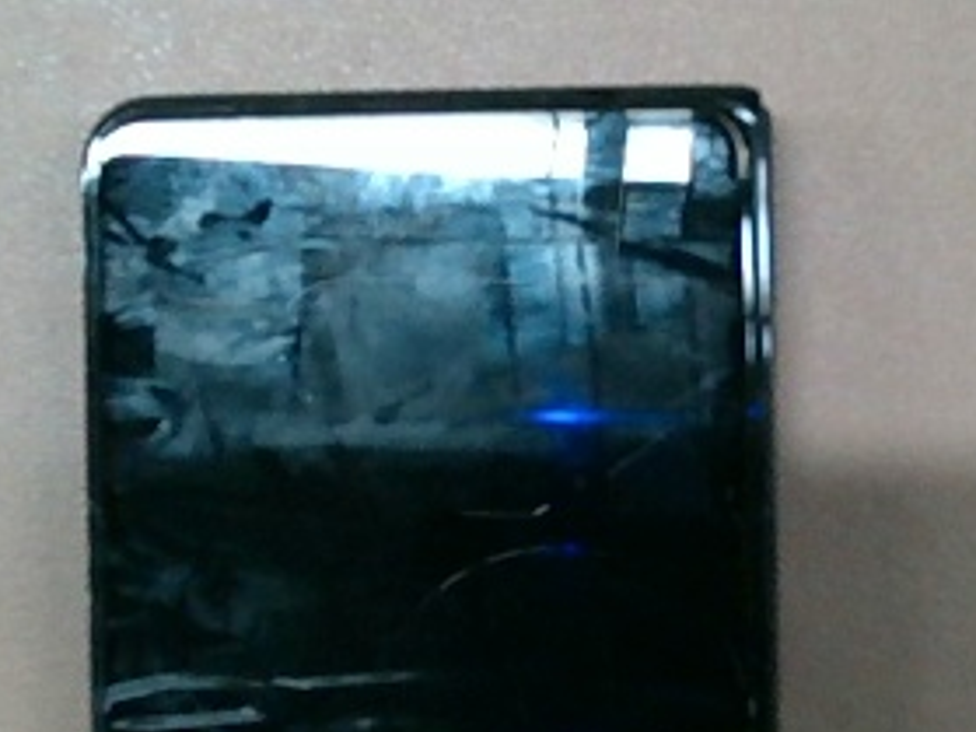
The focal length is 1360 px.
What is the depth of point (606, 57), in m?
0.150
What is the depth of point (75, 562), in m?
0.151
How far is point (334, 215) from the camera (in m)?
0.142
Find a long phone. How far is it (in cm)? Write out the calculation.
Location: (428, 653)
Opposite edges: (93, 637), (776, 629)
Size in the image = sqrt((776 - 93)^2 + (637 - 629)^2) = 683 px
Physical size: about 7.2 cm
Distance from the camera = focal length * physical size / size in the image = 1360 * 7.2 / 683 = 14.3 cm
